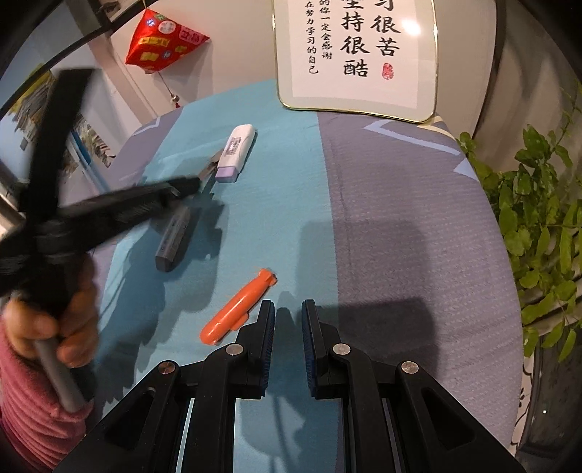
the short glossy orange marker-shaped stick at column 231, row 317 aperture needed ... 17 millimetres
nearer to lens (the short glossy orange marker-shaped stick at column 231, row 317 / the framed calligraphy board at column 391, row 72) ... the short glossy orange marker-shaped stick
